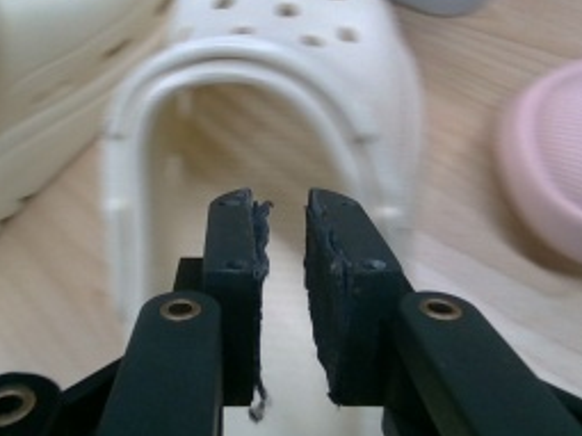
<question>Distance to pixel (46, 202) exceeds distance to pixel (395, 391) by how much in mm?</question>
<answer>Something like 162 mm.</answer>
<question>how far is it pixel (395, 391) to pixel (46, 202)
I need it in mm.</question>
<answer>About 216 mm, straight-line.</answer>
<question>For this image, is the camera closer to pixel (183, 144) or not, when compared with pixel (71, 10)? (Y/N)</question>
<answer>N.</answer>
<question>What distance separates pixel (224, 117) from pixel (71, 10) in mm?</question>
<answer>~84 mm</answer>
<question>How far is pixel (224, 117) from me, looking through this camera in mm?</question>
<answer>About 244 mm.</answer>
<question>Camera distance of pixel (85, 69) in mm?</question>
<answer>Estimated at 220 mm.</answer>
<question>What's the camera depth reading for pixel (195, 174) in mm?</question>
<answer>Around 234 mm.</answer>
